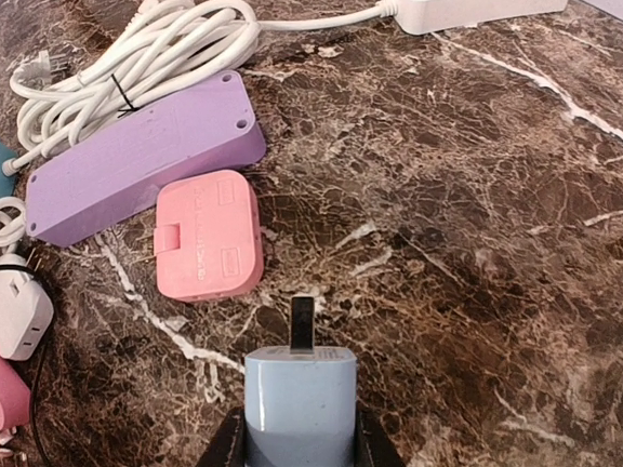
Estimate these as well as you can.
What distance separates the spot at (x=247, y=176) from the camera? 20.6 cm
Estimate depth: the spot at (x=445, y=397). 15.7 cm
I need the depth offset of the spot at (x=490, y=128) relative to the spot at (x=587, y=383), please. 5.0 cm
